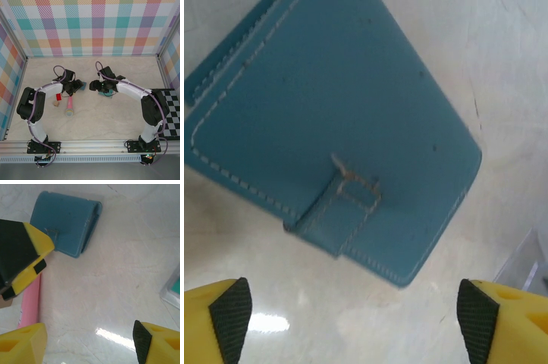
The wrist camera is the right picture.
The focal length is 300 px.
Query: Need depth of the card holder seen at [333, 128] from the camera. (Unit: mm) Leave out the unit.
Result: 87
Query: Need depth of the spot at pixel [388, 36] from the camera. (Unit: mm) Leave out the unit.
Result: 95
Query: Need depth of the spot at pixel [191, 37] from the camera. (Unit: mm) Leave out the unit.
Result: 83
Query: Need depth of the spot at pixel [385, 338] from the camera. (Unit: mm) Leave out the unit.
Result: 164
